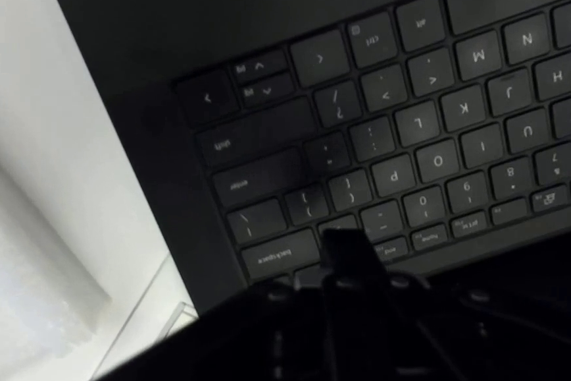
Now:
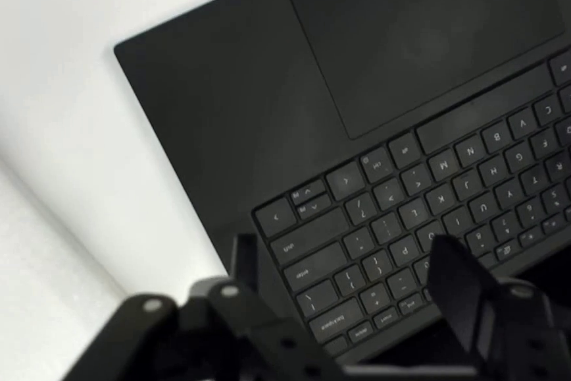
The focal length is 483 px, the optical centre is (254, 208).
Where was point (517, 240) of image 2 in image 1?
[568, 188]
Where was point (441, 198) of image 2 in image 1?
[464, 107]
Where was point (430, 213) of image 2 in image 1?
[443, 128]
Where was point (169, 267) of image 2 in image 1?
[55, 147]
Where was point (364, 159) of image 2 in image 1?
[354, 28]
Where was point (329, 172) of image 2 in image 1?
[297, 41]
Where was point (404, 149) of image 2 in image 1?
[420, 22]
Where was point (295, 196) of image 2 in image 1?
[239, 70]
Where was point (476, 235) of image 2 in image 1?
[507, 170]
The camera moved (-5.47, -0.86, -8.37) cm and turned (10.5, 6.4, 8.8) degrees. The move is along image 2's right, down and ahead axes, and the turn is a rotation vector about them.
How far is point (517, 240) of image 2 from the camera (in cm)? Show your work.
In image 1: (568, 188)
Lens distortion: small
Without the rotation = (568, 188) rotated by (-10.5, -6.4, -8.8) degrees = (497, 234)
Shift in x = 497 - 517 = -20 px
Pixels from centre = 497 - 254 = 243 px
Depth = (focal length × move right - pixels from centre × move ahead) / shift = (483 × (-5.47) - 243 × (-8.37)) / (-20) = (-2642.01 - (-2033.91)) / (-20) = -608.1 / (-20) = 30.4 cm
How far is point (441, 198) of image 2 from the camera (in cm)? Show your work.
In image 1: (464, 107)
Lens distortion: small
Without the rotation = (464, 107) rotated by (-10.5, -6.4, -8.8) degrees = (388, 174)
Shift in x = 388 - 441 = -53 px
Pixels from centre = 388 - 254 = 134 px
Depth = (focal length × move right - pixels from centre × move ahead) / shift = (483 × (-5.47) - 134 × (-8.37)) / (-53) = (-2642.01 - (-1121.58)) / (-53) = -1520.43 / (-53) = 28.7 cm
